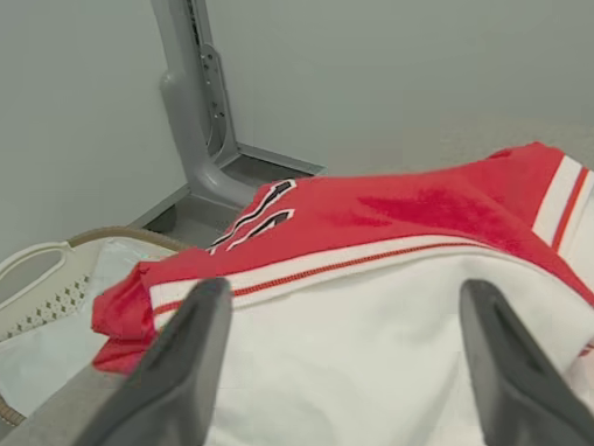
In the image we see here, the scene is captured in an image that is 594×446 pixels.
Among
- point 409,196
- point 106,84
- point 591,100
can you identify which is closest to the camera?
point 409,196

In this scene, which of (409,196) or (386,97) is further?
(386,97)

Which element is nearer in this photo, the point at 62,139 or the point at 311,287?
the point at 311,287

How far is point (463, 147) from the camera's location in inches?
13.88

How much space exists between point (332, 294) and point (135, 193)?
645 mm

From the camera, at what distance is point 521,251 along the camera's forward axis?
0.629 ft

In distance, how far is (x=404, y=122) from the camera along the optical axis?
73.9cm

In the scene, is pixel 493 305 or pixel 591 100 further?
pixel 591 100

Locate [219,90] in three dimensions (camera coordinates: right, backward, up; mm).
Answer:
(-112, -879, 200)

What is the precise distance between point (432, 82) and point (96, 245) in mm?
455

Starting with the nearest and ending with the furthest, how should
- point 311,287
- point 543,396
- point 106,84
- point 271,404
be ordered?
point 543,396 → point 271,404 → point 311,287 → point 106,84

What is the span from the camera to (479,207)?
209mm

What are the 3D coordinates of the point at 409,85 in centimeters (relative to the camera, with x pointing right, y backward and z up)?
(14.1, -70.9, 17.0)

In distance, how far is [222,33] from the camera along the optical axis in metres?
0.84

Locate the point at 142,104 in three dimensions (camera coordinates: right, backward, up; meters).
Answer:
(-0.194, -0.750, 0.152)

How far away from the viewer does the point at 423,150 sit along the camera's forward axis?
0.36 meters

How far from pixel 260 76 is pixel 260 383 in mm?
716

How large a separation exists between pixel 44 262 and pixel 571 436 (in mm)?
703

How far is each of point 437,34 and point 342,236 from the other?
521mm

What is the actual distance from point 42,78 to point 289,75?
320 millimetres

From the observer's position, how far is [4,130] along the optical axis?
0.61 metres

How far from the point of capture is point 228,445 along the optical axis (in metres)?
0.17

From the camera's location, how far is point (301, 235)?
0.696ft
